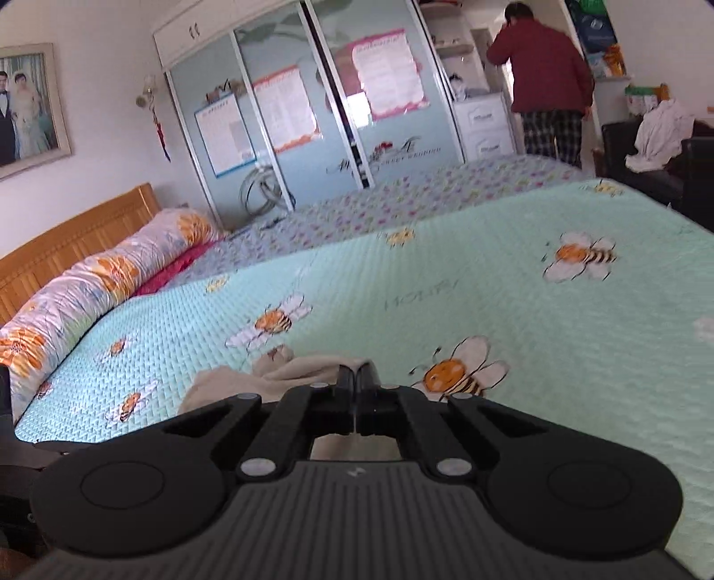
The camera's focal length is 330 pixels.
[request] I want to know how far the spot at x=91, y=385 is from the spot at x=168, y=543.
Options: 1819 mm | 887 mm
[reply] 887 mm
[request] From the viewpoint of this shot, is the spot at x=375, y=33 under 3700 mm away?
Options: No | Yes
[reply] Yes
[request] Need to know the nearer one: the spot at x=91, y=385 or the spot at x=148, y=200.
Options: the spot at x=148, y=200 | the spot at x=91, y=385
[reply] the spot at x=91, y=385
